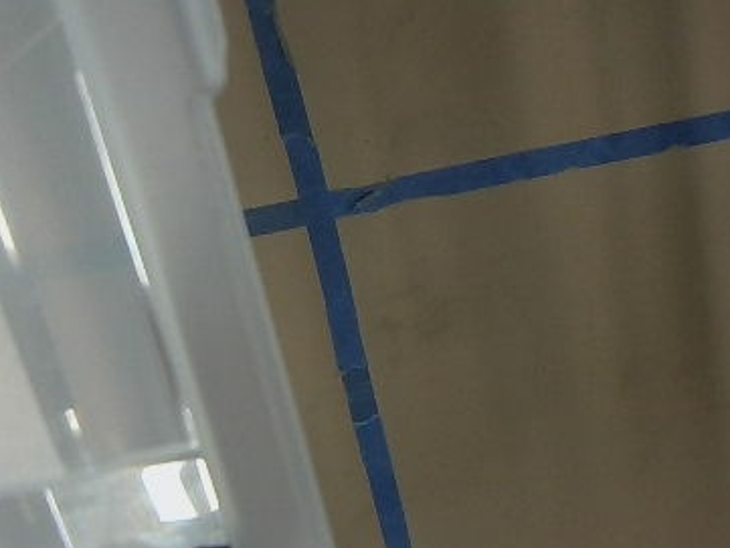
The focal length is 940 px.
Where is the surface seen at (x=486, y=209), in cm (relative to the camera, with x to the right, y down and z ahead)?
(4.1, -2.2, 31.8)

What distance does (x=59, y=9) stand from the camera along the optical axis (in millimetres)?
287

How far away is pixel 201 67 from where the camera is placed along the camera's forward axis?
299 millimetres

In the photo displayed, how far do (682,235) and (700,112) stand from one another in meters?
0.044

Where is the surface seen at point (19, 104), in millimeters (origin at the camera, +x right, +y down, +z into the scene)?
(-106, -52, 297)

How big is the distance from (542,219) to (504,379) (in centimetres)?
6.3

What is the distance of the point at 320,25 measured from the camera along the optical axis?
0.294m

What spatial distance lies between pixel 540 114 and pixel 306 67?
0.255 ft

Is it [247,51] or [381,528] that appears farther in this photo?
[381,528]

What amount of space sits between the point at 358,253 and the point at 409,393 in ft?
0.190

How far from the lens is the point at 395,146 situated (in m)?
0.309

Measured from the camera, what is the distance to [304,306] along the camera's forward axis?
331 millimetres

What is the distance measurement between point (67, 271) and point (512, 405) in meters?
0.162

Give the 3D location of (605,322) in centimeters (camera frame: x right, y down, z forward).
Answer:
(8.7, 1.8, 33.5)

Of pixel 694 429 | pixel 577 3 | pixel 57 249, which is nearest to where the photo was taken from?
pixel 577 3

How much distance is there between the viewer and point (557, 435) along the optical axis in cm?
35.3

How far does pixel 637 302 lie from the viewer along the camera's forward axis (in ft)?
1.088

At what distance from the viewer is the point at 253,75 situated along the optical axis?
0.300m

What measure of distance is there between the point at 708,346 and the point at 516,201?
0.094 m

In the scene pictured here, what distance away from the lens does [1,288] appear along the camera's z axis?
0.317m

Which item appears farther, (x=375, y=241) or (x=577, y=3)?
(x=375, y=241)

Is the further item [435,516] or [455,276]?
[435,516]

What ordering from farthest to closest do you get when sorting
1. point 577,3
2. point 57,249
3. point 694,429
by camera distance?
point 694,429 → point 57,249 → point 577,3
